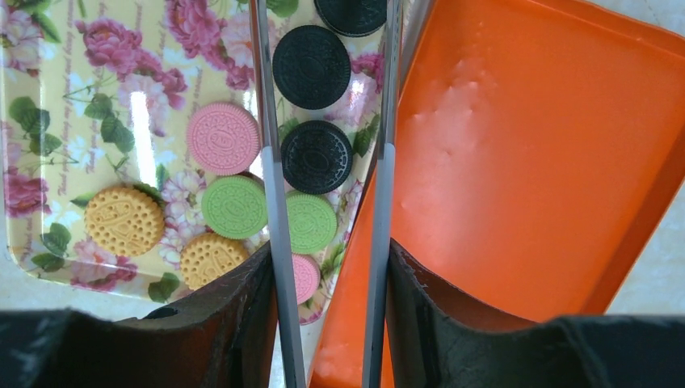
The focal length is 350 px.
What lateral direction in this image must the floral tray at pixel (x=115, y=65) travel to become aligned with the gripper? right
Is the orange cookie at pixel (x=124, y=216) currently positioned left of the claw? yep
Is 21 cm forward too far, in the sense that the gripper's fingertips would go past the floral tray at pixel (x=115, y=65)? yep
